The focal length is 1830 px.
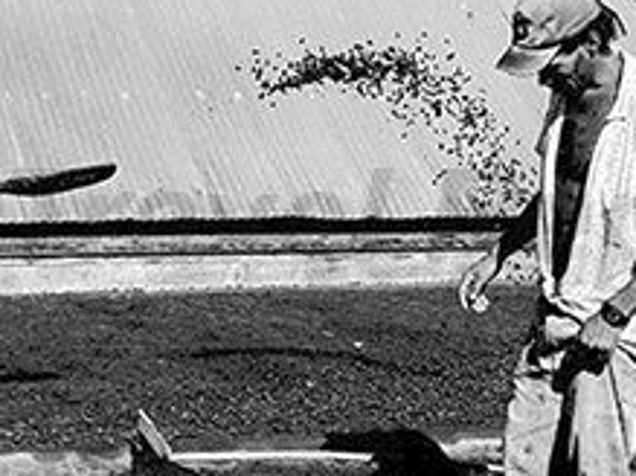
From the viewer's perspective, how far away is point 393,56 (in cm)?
1486

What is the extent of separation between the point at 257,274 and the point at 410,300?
1.07 meters

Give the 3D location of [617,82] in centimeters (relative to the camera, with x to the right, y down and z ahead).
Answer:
(89, -46, 544)

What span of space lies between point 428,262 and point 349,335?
7.34 ft

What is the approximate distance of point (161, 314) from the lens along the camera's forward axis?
1128cm

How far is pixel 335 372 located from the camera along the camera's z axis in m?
9.60

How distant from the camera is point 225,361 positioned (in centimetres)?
982

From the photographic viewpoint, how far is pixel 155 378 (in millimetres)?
9240

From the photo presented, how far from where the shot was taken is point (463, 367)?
32.2 ft

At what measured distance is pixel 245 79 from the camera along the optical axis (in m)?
14.3

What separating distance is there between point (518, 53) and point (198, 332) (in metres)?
5.59

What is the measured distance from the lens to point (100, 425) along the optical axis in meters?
8.14

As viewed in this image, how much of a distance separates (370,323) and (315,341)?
2.30ft

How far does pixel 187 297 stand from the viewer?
11963mm

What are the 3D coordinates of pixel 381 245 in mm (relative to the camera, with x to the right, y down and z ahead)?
(450, 51, 12898)

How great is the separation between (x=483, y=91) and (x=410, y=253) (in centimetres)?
243

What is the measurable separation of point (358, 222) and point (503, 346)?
3248 millimetres

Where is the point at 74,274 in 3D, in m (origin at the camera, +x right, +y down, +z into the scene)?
(-1.61, 0.24, 11.99)
